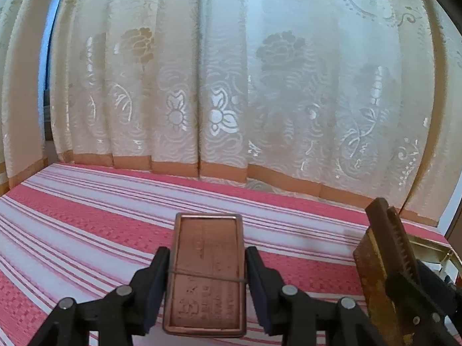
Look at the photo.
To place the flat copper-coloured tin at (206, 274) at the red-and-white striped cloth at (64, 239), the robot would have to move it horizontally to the left in the image.
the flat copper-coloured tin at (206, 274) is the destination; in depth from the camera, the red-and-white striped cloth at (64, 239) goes closer
